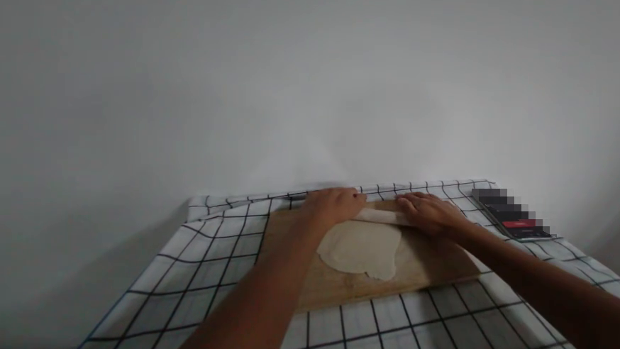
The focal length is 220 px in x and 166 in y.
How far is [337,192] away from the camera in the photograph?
16.23 inches

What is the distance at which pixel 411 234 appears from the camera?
0.358 meters

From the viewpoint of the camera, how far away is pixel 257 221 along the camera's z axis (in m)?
0.459

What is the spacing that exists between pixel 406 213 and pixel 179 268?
0.335 meters

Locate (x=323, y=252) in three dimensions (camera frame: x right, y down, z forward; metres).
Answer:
(0.025, 0.150, 0.360)

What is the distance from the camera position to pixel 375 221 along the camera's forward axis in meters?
0.384

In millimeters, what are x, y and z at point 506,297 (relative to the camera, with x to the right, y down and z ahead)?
(254, 214, 271)

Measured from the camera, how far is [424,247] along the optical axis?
1.111 feet

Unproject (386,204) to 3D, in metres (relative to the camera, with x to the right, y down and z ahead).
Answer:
(0.156, 0.080, 0.447)

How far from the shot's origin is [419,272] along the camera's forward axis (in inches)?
11.93

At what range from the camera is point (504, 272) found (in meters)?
0.243

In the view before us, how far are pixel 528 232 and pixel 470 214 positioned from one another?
0.317ft

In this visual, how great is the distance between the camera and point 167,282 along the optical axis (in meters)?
0.373

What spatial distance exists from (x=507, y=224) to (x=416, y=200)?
18.4 centimetres

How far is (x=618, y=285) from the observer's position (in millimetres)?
242

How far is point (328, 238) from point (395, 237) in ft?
0.351
